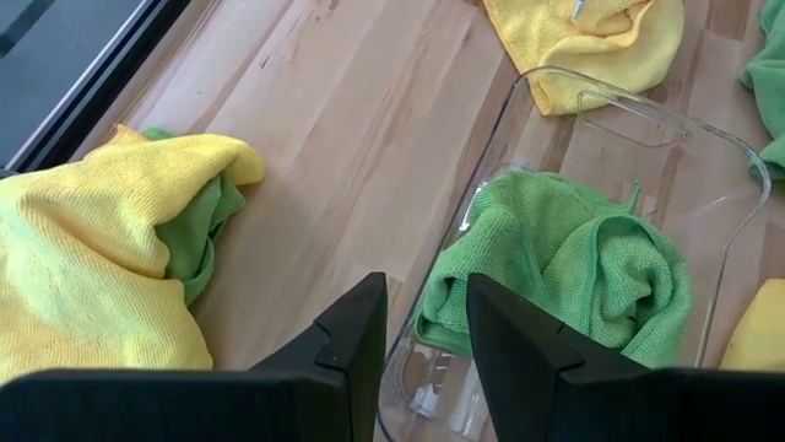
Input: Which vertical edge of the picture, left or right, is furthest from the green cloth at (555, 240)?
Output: left
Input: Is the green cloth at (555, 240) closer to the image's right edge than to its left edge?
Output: yes
